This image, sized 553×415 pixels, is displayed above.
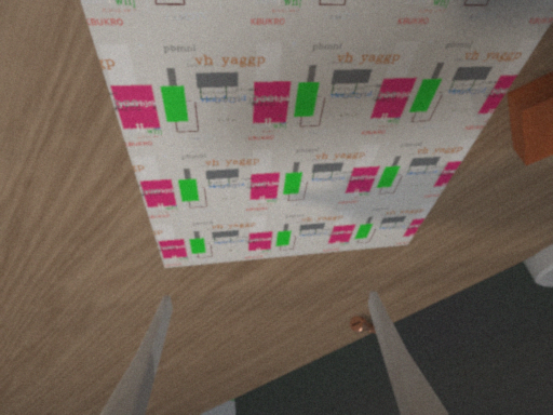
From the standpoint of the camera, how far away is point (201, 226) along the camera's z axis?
277 mm

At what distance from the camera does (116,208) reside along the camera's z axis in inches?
9.75

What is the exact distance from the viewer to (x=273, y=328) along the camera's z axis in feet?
1.528

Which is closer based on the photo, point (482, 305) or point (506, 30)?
point (506, 30)

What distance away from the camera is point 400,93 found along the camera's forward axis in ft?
0.682

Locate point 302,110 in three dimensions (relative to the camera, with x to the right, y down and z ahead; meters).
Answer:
(0.014, -0.051, 0.207)

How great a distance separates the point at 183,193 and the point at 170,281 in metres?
0.119

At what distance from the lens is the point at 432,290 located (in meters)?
0.445

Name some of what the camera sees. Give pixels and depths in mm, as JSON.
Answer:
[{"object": "bolt", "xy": [361, 325], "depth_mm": 464}, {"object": "block", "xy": [533, 119], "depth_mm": 215}]

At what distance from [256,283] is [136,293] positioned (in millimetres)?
107

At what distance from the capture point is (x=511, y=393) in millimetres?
546

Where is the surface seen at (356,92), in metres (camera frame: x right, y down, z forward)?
(0.042, -0.060, 0.203)

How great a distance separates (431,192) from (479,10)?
13.8 centimetres

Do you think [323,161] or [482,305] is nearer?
[323,161]

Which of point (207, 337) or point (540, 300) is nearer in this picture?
point (207, 337)

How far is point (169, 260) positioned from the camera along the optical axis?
0.308m

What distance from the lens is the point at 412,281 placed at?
0.416 m

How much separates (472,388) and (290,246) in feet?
1.501
